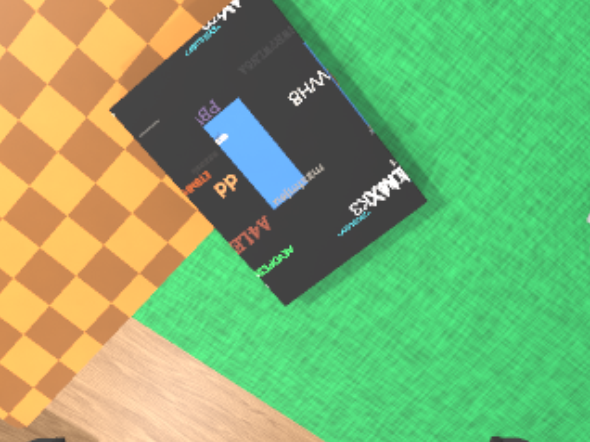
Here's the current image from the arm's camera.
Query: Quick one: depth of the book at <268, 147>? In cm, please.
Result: 38.5 cm.
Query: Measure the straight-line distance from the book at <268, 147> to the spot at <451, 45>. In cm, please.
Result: 14.1 cm.
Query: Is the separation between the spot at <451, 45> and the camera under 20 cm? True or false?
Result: False.
